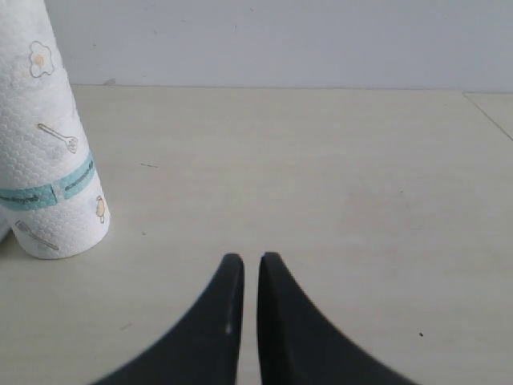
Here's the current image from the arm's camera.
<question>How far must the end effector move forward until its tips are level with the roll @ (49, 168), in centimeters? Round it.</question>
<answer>About 19 centimeters along the axis.</answer>
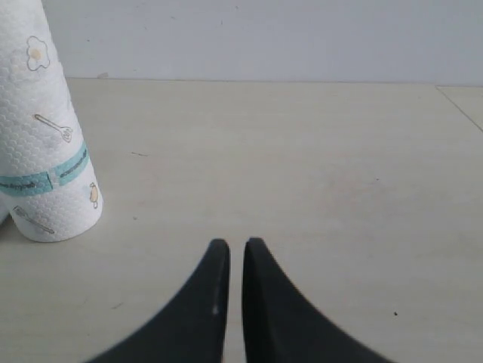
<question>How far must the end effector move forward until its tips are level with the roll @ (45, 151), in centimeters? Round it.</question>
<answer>About 19 centimeters along the axis.</answer>
